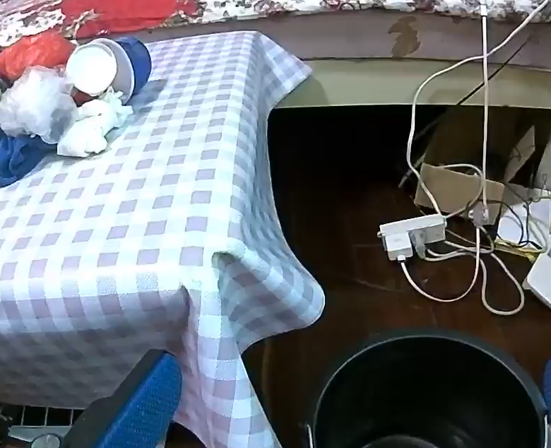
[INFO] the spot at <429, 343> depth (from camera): 43.6 cm
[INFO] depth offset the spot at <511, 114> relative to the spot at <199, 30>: 24.9 cm
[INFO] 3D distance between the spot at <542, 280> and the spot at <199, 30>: 78.4 cm
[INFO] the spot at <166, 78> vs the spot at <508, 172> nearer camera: The spot at <166, 78>
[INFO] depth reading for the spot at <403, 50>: 72.6 cm
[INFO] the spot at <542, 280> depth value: 71.1 cm
